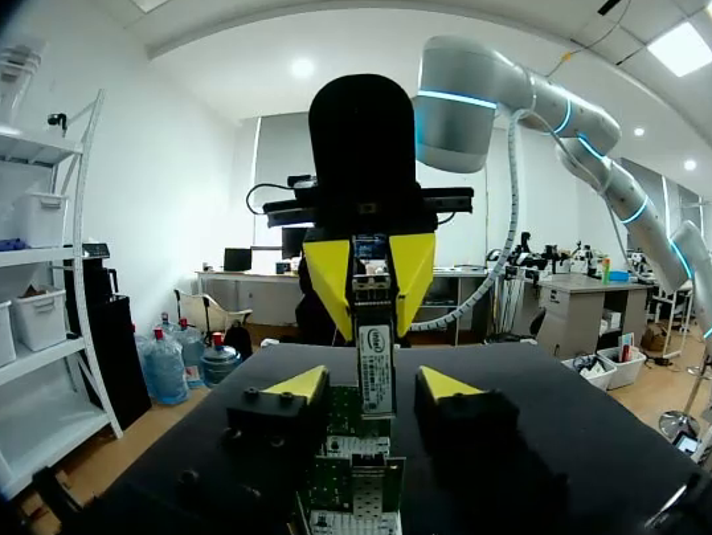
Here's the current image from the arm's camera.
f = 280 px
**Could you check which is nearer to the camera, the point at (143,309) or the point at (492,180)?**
point at (143,309)

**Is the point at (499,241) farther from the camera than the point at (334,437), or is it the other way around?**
point at (499,241)

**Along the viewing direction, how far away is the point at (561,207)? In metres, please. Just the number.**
2.59

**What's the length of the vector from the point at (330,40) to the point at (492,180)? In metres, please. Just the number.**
2.25

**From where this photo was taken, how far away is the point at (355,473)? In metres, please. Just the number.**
0.10

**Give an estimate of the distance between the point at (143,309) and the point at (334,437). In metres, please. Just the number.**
2.28

